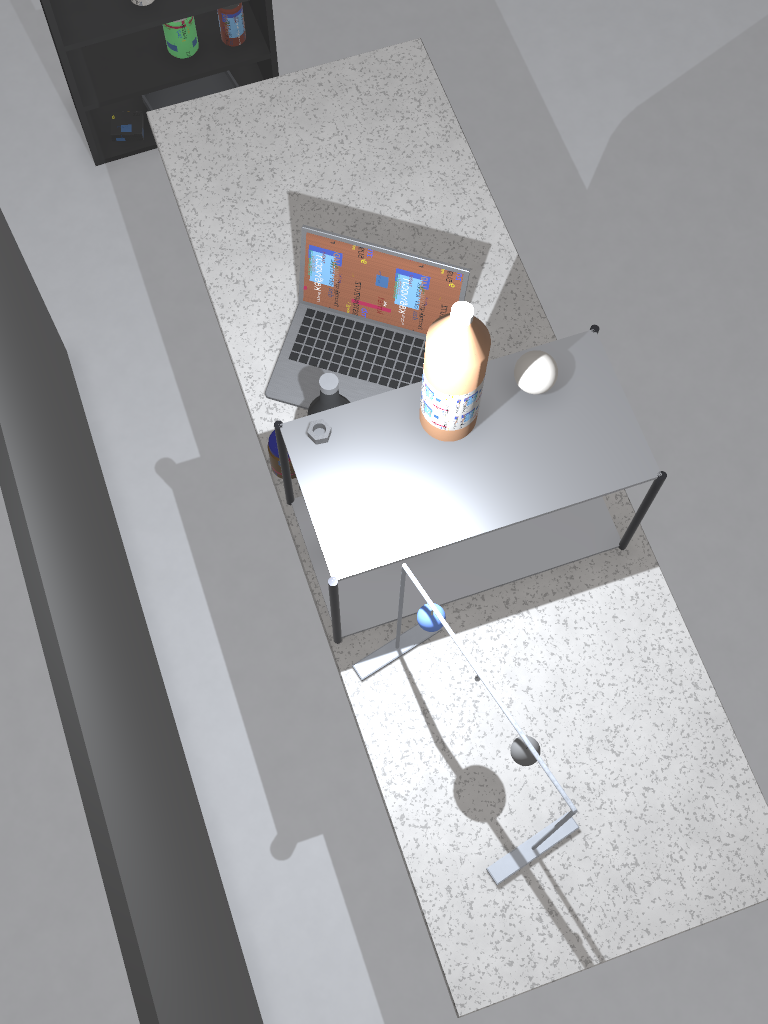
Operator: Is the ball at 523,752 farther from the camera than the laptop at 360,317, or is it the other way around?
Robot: The laptop.
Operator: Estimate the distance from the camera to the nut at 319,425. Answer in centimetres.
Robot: 188 centimeters.
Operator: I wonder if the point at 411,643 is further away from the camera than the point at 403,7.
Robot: No.
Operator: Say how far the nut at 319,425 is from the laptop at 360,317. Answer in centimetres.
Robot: 48 centimeters.
